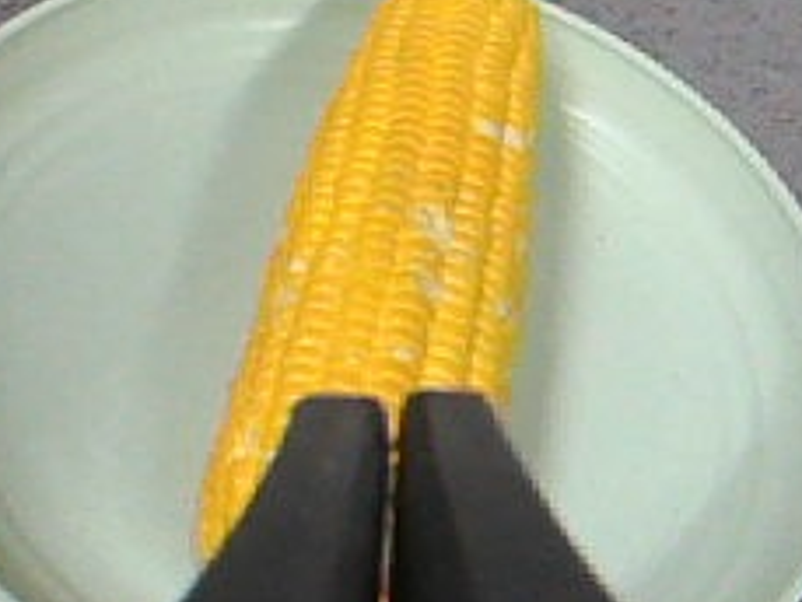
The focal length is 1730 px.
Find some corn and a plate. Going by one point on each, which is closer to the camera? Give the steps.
Corn: at (393, 267), depth: about 30.4 cm
Plate: at (68, 211), depth: about 35.7 cm
Depths: 30.4 < 35.7
Closer to the camera: corn
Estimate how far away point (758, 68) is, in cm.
44.9
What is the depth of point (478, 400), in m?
0.119
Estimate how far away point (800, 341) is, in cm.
35.4
